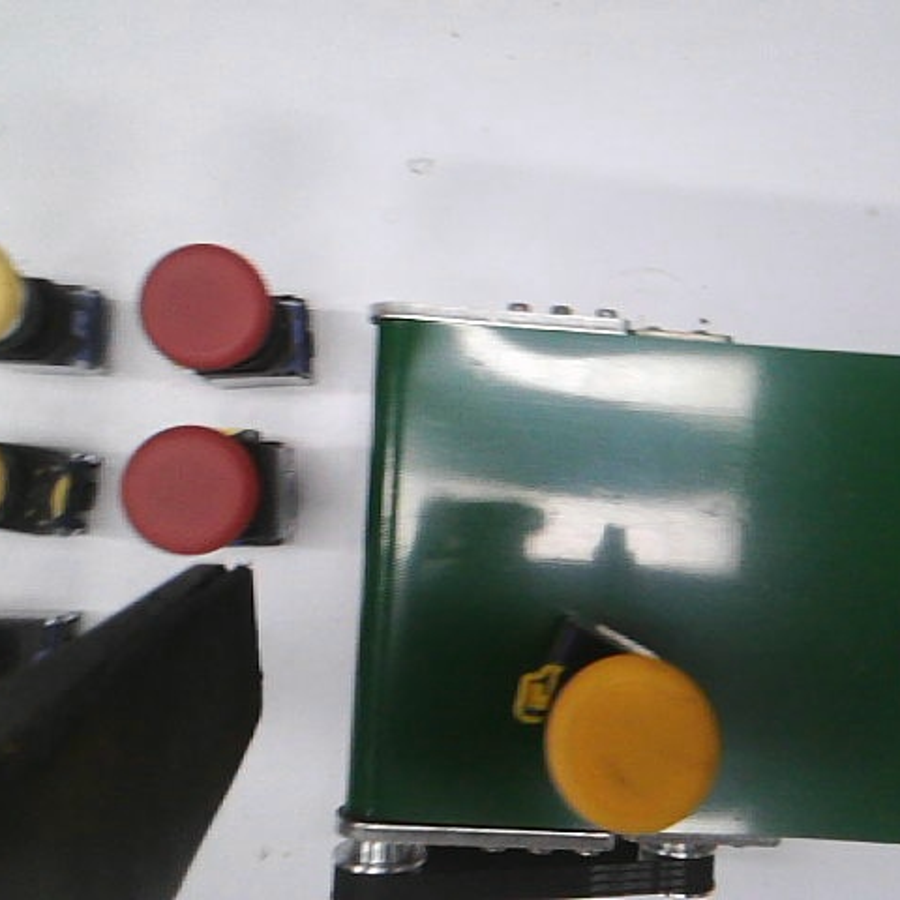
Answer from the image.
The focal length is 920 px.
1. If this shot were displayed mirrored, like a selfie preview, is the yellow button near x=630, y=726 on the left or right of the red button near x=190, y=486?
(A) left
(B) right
A
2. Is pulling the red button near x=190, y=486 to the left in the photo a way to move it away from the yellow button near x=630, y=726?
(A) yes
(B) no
A
